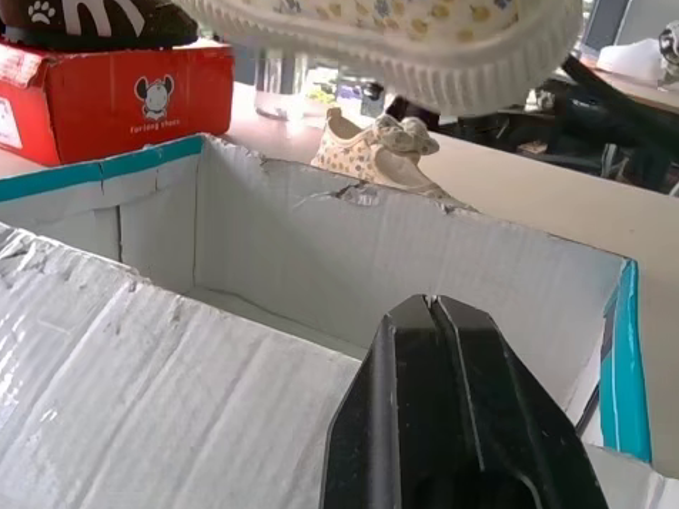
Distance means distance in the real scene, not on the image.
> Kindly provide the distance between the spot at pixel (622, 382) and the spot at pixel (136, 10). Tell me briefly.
That's roughly 18.7 inches.
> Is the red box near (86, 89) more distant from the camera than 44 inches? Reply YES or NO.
NO
